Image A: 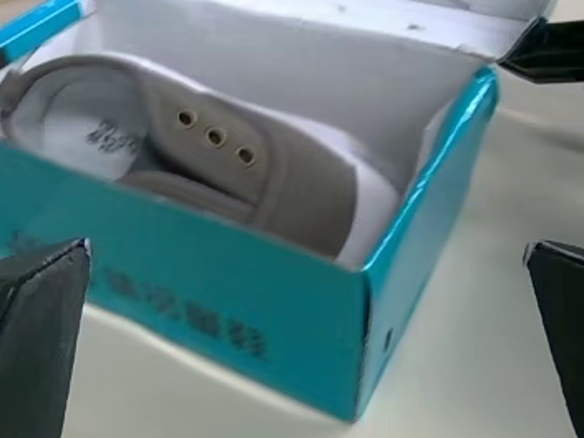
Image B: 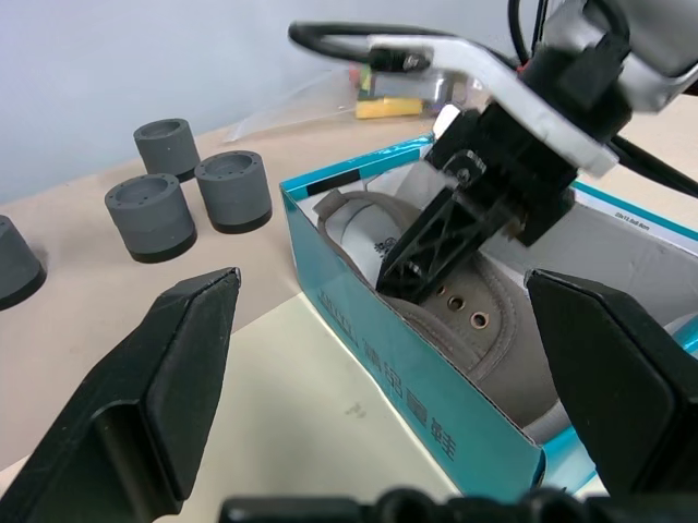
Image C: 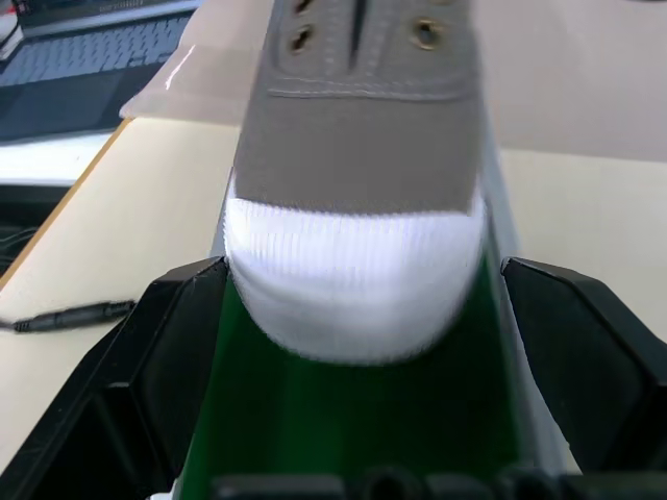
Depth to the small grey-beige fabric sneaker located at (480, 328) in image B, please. approximately 0.221 m
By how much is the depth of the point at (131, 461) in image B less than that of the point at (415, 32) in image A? 0.232 m
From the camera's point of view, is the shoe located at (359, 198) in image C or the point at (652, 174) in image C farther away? the point at (652, 174) in image C
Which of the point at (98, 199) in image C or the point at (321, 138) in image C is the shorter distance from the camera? the point at (321, 138) in image C
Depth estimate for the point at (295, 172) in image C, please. approximately 0.087 m
